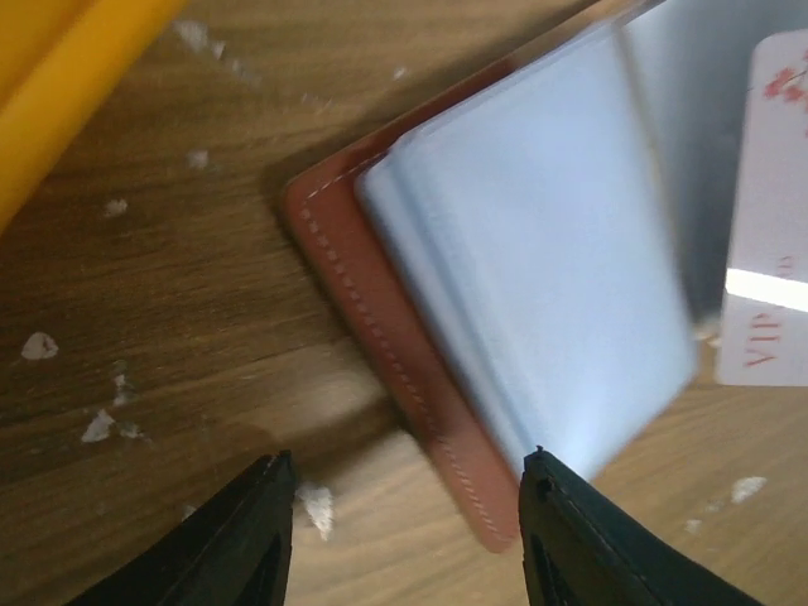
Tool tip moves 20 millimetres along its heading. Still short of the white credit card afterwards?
yep
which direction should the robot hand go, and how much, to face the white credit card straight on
right 86 millimetres, up 20 millimetres
